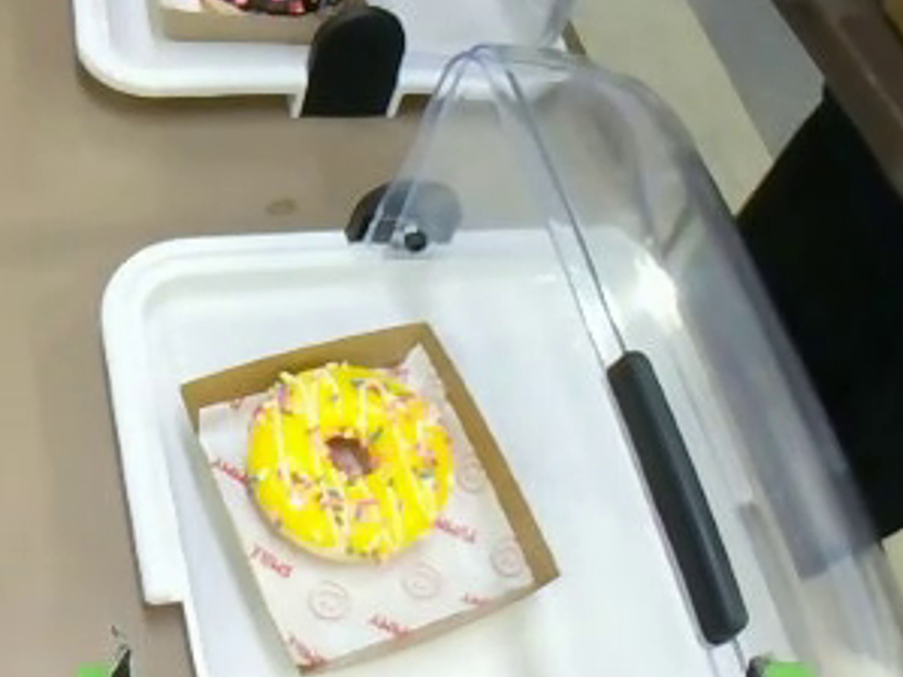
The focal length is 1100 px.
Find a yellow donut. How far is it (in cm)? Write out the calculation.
Location: (345, 448)
Endpoints: (248, 455), (450, 468)
Size in pixels = sqrt((450 - 248)^2 + (468 - 455)^2) = 202 px
Physical size ≈ 9.2 cm
Depth = focal length * physical size / size in pixels = 1100 * 9.2 / 202 = 50.1 cm
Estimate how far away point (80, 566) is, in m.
0.456
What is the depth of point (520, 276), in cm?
58.7
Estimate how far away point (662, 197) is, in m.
0.425
